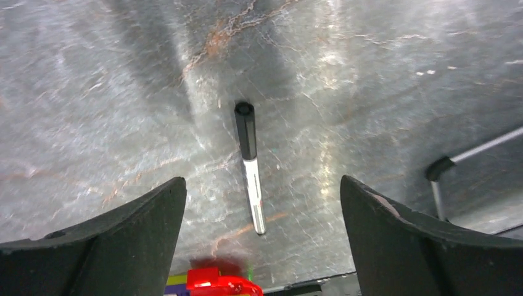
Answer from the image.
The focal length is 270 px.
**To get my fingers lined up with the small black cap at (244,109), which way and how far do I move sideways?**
0.011 m left

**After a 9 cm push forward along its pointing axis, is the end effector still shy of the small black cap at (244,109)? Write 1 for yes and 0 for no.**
0

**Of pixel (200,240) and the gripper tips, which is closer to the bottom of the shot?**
pixel (200,240)

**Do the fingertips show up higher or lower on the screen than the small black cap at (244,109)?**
lower

